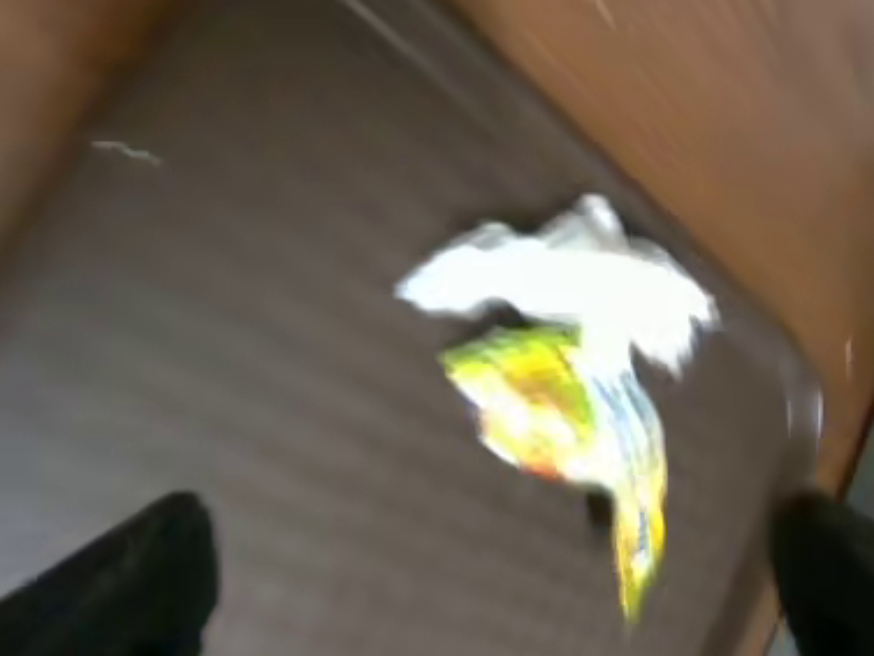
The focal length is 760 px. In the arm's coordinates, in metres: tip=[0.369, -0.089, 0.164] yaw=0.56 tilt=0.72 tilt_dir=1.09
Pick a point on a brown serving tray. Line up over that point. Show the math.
Brown serving tray: at (191, 353)
Spot straight below the gripper: (152, 317)
Gap right in the picture ≈ 0.011 m
Gap up in the picture ≈ -0.013 m
Picture right, in the arm's axes = (cos(yaw), sin(yaw)) = (cos(0.56), sin(0.56)) = (0.847, 0.531)
Picture up, in the arm's axes = (-sin(yaw), cos(yaw)) = (-0.531, 0.847)
Move = gap right × picture right + gap up × picture up = 0.011 × (0.847, 0.531) + (-0.013) × (-0.531, 0.847) = (0.016, -0.005) m
Goal = tip + move = (0.369, -0.089) + (0.016, -0.005) = (0.385, -0.094) m
Distance to move = √(0.016² + (-0.005)²) = 0.017 m
Lined up before moving (within 0.02 m)? 0.017 < 0.02, so yes
